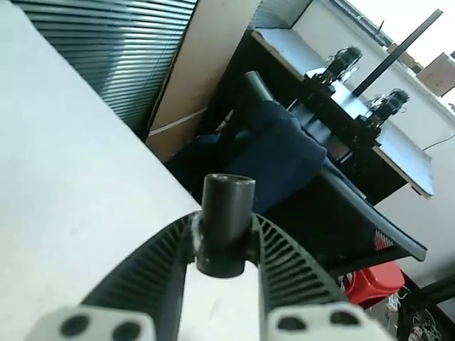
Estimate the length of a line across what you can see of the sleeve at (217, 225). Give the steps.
Actual span ≈ 2.3 cm
Endpoints: (192, 223), (251, 228)
Apparent span = √((251 − 192)² + (228 − 223)²) = 59 px
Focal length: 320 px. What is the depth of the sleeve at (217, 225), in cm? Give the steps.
Distance = focal length × actual span ÷ apparent span = 320 × 2.3 ÷ 59 = 12.5 cm
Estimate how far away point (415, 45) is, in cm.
177.9
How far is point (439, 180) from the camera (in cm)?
194.1
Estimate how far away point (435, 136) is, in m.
1.88
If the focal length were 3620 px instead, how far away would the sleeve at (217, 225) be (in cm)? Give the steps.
Distance = focal length × actual span ÷ apparent span = 3620 × 2.3 ÷ 59 = 141.1 cm
